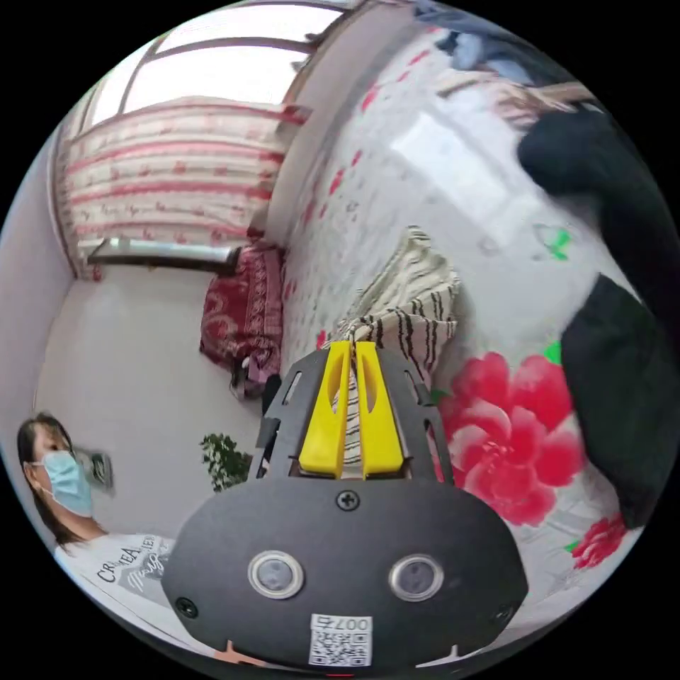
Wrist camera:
From the surface at 236,347 to the surface at 266,292 it is 51cm.
Straight-line distance, the surface at 462,286 to the surface at 255,425: 192cm.
The surface at 462,286 is at a depth of 27cm.
Measured in 3D, the distance from the surface at 257,348 to the surface at 250,364 is 13cm.
From the look of it, the surface at 236,347 is 141cm from the camera.
The depth of the surface at 250,364 is 143cm.
